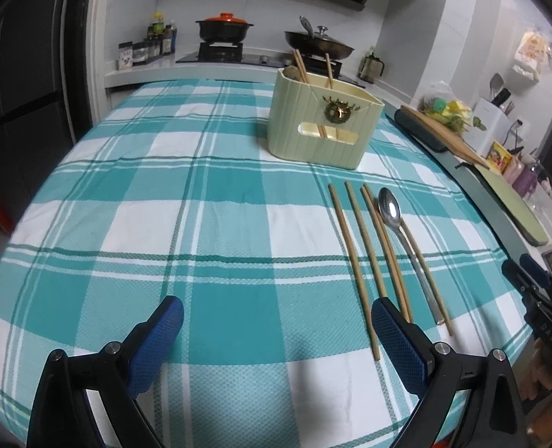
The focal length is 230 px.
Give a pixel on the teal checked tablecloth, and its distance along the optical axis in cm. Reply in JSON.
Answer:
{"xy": [203, 229], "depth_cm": 22.6}

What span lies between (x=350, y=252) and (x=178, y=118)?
403mm

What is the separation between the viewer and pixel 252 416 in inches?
4.60

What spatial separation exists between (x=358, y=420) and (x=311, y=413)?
0.040m

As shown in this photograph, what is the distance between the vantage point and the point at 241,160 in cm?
32.4

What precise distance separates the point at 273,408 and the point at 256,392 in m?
0.017

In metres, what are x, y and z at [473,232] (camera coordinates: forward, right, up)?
(0.333, 0.384, -0.013)

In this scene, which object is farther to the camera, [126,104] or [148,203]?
[126,104]

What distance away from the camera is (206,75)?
0.617 meters

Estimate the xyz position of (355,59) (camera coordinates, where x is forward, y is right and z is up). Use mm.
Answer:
(1079, 474, 993)

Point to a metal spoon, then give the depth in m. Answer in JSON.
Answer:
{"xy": [395, 221], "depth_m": 0.283}

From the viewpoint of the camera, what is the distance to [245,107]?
1.599ft

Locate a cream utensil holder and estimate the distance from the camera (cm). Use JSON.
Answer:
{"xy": [323, 131], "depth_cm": 31.6}

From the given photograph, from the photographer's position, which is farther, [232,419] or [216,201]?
[216,201]

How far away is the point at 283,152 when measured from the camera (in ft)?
1.118

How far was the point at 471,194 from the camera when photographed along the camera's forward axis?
1.345 ft

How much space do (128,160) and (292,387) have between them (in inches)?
13.68

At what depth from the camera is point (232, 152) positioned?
1.104ft

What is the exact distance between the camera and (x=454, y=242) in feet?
0.979
